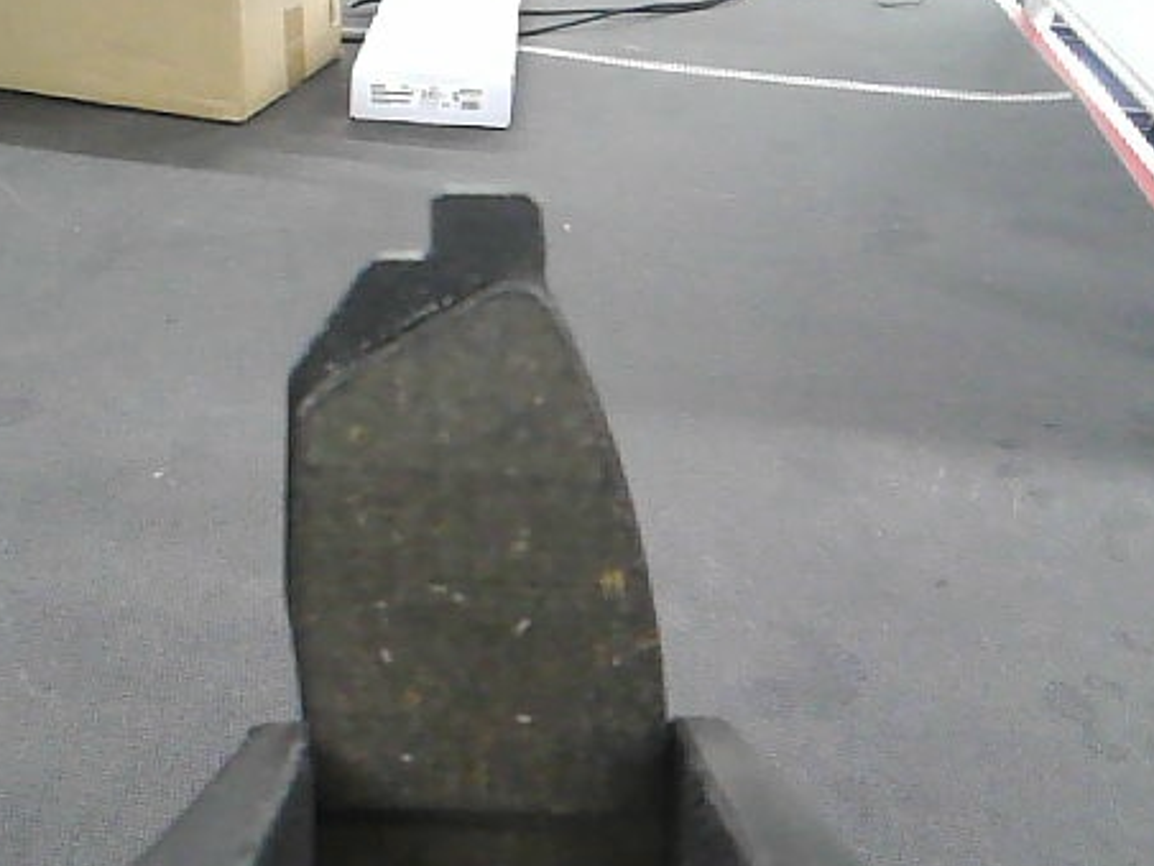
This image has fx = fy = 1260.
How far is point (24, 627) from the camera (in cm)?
51.1
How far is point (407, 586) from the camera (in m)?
0.120
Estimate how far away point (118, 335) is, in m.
0.729
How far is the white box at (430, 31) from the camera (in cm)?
115.8
